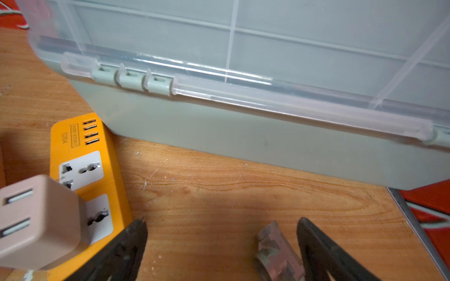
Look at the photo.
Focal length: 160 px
How far away is the yellow socket strip at pixel [80, 150] from the hand's fingertips?
A: 110 mm B: 167 mm C: 253 mm
B

How far away is the beige plug at pixel [36, 219] from the hand's fingertips?
A: 101 mm B: 174 mm
A

